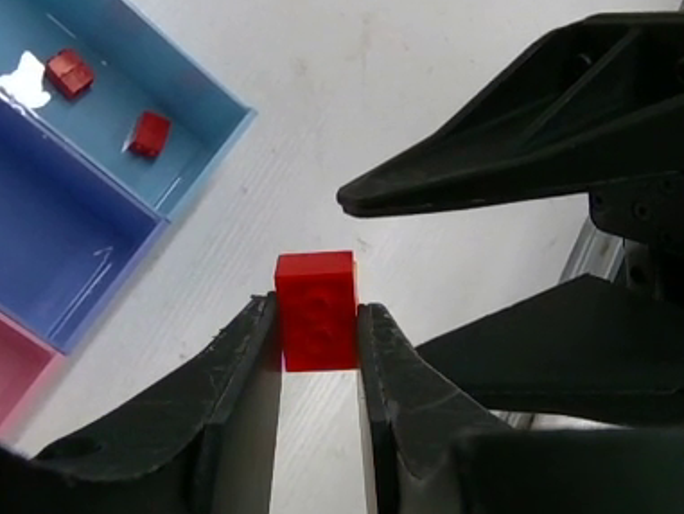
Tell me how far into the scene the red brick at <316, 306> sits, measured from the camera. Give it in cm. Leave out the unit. 14.3
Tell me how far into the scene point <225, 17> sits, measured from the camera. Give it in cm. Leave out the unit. 43.0
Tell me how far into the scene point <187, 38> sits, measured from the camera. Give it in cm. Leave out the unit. 41.7
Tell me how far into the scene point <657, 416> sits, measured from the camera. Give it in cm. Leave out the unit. 15.9
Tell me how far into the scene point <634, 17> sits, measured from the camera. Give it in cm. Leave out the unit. 16.8
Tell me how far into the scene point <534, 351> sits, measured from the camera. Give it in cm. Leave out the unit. 16.9
